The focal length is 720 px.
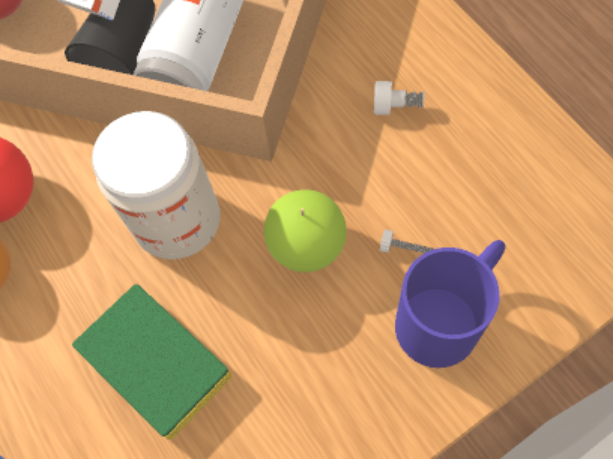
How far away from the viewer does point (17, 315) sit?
620mm

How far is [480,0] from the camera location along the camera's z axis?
5.297ft

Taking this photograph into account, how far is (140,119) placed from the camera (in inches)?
21.57

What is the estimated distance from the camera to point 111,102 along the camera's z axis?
0.650m

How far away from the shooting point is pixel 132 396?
0.560 meters

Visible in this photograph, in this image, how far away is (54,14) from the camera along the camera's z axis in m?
0.746

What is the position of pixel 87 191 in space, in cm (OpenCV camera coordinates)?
(-19.8, -3.4, 66.5)

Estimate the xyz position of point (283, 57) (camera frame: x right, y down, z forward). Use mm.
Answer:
(-19, -146, 621)

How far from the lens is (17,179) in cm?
61.6

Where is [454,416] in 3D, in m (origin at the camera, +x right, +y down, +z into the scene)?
(0.118, 0.149, 0.564)

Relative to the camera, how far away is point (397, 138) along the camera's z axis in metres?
0.669

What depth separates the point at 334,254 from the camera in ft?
1.921
